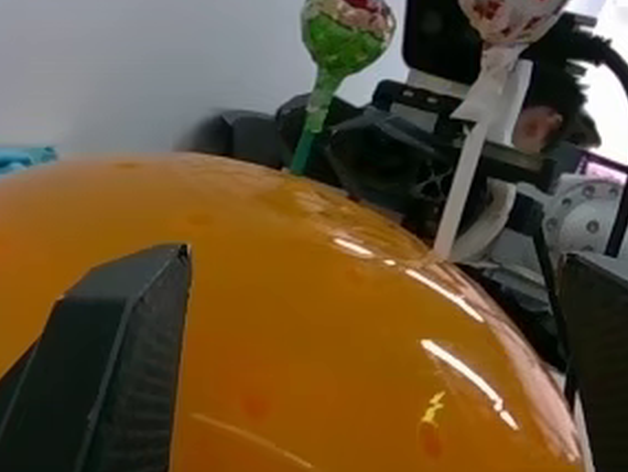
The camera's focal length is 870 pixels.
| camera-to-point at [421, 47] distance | 35 cm. |
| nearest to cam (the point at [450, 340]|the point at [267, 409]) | The point at [267, 409]. |
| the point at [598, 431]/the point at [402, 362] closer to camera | The point at [598, 431]. |
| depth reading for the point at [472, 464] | 14 cm. |
